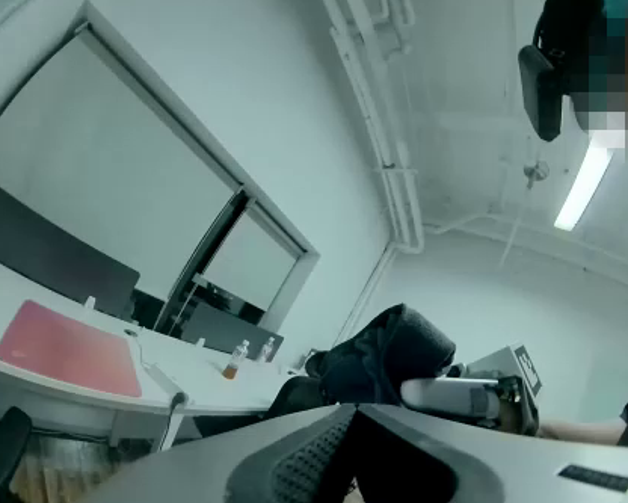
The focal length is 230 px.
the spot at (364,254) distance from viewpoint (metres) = 2.46
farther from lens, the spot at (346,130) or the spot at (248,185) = spot at (346,130)
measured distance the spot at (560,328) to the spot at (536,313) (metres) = 0.32
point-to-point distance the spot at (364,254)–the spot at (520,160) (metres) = 1.78
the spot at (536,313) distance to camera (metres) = 1.65
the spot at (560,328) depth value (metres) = 1.43
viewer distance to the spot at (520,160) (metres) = 1.47
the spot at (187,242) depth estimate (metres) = 1.28
